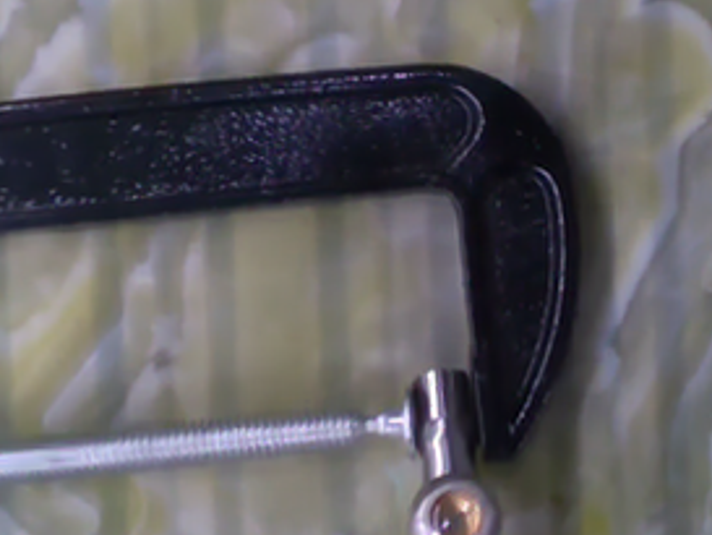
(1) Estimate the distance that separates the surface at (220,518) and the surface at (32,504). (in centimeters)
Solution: I get 6.6 cm.
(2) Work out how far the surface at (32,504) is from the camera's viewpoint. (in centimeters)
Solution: Looks like 42.7 cm.
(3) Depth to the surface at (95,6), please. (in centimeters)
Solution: 42.5 cm from the camera.
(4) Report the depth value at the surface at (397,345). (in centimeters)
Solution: The surface at (397,345) sits about 41.7 cm away.
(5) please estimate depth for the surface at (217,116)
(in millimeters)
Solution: The camera is 408 mm from the surface at (217,116).
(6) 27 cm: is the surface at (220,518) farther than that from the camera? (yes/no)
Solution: yes
